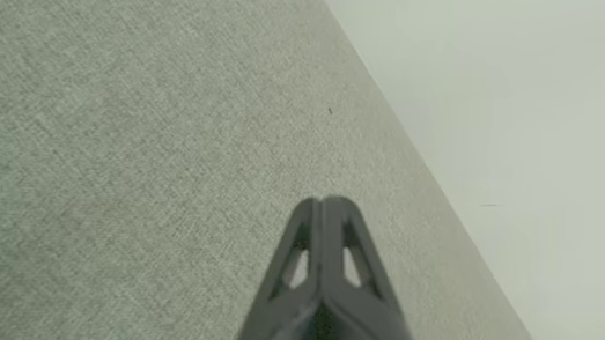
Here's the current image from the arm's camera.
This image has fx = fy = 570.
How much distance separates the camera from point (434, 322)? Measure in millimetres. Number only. 324
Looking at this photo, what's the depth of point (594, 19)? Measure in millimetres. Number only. 541
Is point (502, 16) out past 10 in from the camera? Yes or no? Yes.
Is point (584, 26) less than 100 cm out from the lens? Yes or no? Yes.
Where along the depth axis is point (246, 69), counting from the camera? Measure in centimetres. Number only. 28.1
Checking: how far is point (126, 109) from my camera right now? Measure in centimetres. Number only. 19.8
